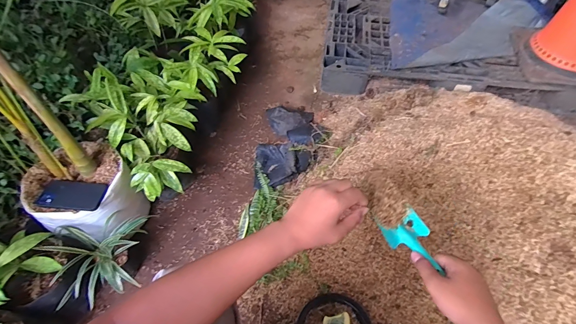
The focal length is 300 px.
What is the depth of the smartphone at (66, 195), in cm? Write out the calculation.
Edge pixels: (34, 203), (108, 186)
True size across the line of sight ≈ 18.6 cm
Apparent size = √((108 - 34)² + (203 - 186)²) = 76 px
Distance = focal length × true size / apparent size = 300 × 18.6 / 76 = 73.4 cm
